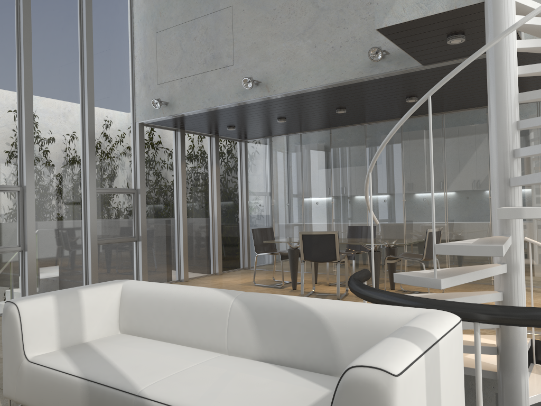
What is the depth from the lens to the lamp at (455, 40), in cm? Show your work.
Edges: (446, 40), (465, 38)
Physical size parallel to the image plane ≈ 16.9 cm
Apparent size = √((465 − 446)² + (40 − 38)²) = 19 px
Focal length ≈ 470 px
Distance = focal length × physical size / apparent size = 470 × 16.9 / 19 = 418.1 cm
